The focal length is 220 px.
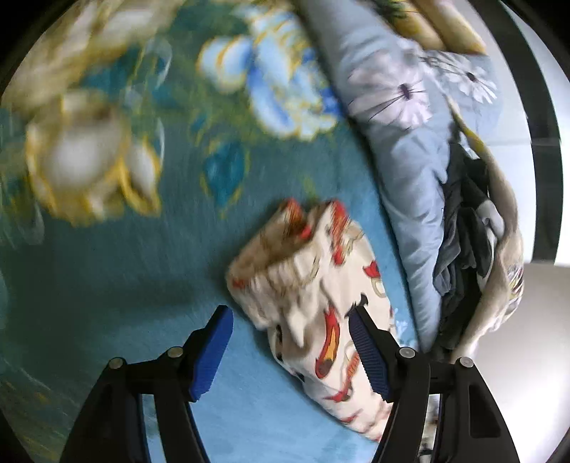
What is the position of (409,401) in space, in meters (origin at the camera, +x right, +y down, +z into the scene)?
(0.037, 0.047, 0.048)

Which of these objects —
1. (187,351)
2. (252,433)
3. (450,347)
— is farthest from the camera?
(450,347)

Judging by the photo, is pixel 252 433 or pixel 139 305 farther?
pixel 252 433

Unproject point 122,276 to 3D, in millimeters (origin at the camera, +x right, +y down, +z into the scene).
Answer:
(-106, 17, 108)

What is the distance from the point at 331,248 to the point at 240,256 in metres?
0.070

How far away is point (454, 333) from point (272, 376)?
15.49 inches

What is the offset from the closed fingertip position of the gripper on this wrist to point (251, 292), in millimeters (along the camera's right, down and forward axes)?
(-23, -7, 5)

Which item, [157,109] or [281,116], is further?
[281,116]

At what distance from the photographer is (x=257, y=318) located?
0.144m

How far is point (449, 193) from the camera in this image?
0.318 m

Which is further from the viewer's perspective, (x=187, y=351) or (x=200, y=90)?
(x=200, y=90)

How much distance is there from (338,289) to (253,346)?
83 millimetres

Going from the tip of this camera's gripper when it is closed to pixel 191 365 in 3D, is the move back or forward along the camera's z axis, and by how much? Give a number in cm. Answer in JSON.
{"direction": "back", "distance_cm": 6.4}

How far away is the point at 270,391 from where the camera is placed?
0.175 m

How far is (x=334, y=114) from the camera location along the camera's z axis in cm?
21.7

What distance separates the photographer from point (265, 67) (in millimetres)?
161

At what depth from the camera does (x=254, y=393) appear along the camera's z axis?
164 millimetres

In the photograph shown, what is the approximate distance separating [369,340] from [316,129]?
0.660ft

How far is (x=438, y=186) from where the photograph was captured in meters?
0.282

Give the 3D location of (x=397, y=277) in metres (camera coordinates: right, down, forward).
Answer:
(0.168, 0.044, 0.308)

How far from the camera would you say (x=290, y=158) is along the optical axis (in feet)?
0.605

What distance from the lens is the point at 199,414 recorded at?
132mm

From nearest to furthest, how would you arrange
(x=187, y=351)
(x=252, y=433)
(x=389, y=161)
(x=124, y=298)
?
(x=187, y=351)
(x=124, y=298)
(x=252, y=433)
(x=389, y=161)

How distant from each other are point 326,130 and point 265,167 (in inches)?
3.73

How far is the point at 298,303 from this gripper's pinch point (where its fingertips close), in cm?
1.3

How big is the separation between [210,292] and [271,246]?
5.5 cm

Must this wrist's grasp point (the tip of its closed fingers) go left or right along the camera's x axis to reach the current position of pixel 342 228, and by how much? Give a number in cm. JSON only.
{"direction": "right", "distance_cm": 4.7}
